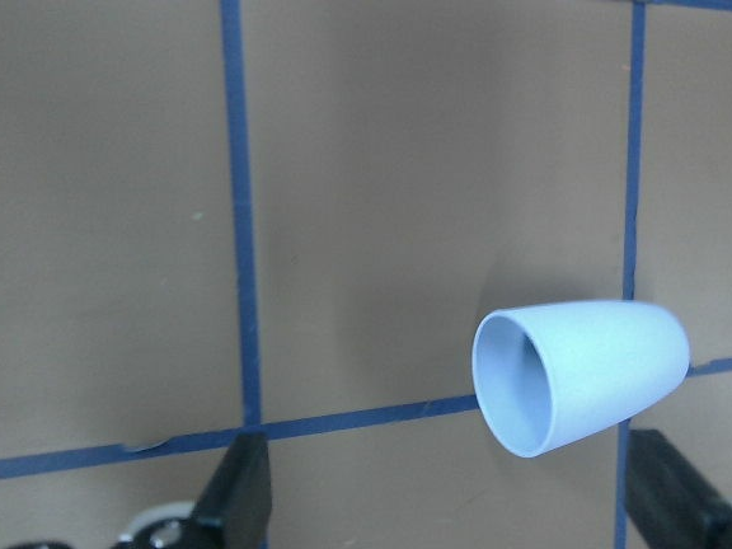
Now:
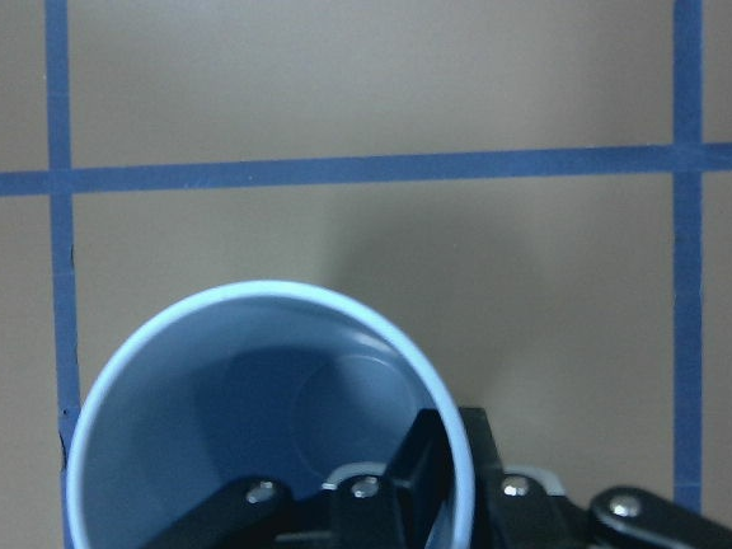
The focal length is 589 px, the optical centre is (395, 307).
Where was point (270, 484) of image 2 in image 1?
on the gripper
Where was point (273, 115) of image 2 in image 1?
out of view
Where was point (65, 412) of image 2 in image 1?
out of view
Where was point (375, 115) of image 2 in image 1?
out of view
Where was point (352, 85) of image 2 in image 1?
out of view
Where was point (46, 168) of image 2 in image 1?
out of view
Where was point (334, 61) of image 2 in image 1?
out of view
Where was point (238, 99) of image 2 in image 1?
out of view
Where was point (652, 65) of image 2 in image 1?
out of view
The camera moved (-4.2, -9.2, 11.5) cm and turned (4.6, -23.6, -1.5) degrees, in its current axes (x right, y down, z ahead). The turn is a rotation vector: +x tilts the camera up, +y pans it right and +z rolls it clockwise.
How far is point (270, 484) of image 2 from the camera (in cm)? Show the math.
Same point in image 1: it moves with the camera, so can't triangulate
Estimated depth ~ 11.1 cm
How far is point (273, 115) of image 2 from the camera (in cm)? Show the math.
Same point in image 1: out of view, so can't triangulate
Estimated depth ~ 22.1 cm
